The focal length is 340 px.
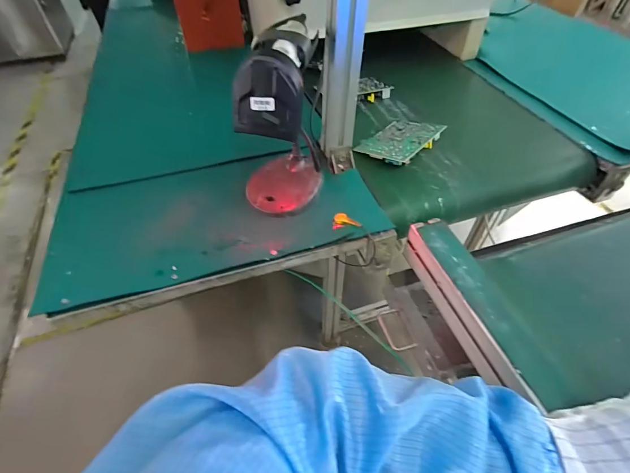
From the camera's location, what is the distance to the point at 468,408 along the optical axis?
24.2 centimetres

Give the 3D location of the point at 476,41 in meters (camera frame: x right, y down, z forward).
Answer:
(0.374, -0.451, 0.795)

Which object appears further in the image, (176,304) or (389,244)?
(176,304)

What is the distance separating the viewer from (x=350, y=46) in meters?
0.447

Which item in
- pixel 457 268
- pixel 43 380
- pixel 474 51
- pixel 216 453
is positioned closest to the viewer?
pixel 216 453

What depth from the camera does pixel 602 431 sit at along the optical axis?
10.28 inches

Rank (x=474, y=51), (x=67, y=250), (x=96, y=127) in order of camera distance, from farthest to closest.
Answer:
(x=474, y=51) > (x=96, y=127) > (x=67, y=250)

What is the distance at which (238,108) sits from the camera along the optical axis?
0.366 m

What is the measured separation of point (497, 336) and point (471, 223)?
27.44 inches

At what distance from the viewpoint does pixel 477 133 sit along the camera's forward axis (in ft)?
2.048

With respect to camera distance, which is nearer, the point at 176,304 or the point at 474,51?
the point at 474,51

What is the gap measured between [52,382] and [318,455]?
49.56 inches

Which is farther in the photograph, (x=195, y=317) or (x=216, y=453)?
(x=195, y=317)

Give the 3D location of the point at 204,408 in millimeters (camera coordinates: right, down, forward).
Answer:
(-72, 112, 224)

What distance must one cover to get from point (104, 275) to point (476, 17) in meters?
0.872

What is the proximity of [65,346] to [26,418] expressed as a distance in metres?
0.216

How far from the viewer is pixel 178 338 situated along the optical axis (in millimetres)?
1399

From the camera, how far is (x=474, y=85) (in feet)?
2.489

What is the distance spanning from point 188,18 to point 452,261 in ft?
2.790

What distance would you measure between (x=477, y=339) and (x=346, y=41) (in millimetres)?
393

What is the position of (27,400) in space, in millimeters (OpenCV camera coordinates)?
(-878, 501, 1047)

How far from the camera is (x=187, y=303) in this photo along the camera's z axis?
4.632 feet

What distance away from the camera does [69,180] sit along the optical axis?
0.530 metres
